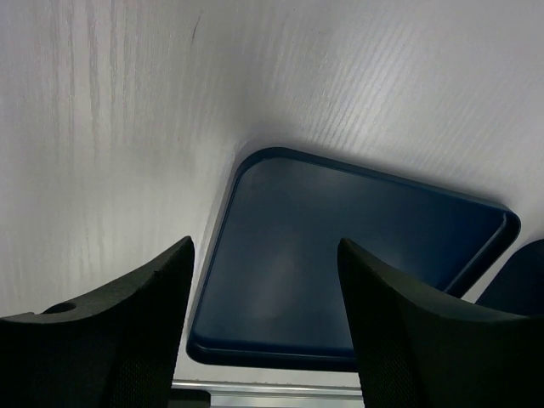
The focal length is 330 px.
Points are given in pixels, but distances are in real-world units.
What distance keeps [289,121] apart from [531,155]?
0.144 meters

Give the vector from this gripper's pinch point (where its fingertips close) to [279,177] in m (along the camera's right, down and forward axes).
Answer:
(0.007, -0.033, 0.030)

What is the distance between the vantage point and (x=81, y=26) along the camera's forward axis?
129mm

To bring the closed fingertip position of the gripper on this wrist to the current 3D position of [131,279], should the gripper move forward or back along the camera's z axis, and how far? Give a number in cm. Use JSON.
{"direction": "back", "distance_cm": 5.3}

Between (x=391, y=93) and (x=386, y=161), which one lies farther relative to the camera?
(x=386, y=161)

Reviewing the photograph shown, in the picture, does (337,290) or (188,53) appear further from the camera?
(337,290)

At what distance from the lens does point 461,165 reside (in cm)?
18.8

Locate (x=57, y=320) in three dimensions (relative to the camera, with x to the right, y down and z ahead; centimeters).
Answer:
(-3.6, 1.9, 5.6)

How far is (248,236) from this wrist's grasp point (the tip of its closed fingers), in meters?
0.053

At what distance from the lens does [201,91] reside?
0.486 ft

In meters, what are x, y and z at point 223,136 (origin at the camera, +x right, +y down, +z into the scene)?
(-0.024, -0.034, 0.162)

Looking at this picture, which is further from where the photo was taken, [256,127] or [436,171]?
[436,171]

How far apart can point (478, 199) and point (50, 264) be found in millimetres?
262

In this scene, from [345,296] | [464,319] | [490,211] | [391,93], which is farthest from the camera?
[490,211]

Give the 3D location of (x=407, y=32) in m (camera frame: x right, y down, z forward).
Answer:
(0.059, -0.075, 0.144)

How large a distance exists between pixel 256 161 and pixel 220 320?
0.135 metres

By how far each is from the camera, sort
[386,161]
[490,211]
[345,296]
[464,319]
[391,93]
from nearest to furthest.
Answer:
[464,319]
[345,296]
[391,93]
[386,161]
[490,211]

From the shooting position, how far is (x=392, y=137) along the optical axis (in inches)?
6.81

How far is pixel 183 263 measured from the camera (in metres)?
0.124

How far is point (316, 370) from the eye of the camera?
28.6 cm

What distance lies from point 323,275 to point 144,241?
4.68 inches

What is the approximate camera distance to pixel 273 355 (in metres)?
0.279

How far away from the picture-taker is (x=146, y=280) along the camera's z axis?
0.094 metres

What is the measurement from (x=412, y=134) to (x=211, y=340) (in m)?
0.206

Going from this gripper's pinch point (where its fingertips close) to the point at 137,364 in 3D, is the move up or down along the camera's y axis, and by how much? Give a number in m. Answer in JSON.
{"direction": "down", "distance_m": 0.021}

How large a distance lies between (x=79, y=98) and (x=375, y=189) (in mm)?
155

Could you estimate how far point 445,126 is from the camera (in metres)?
0.173
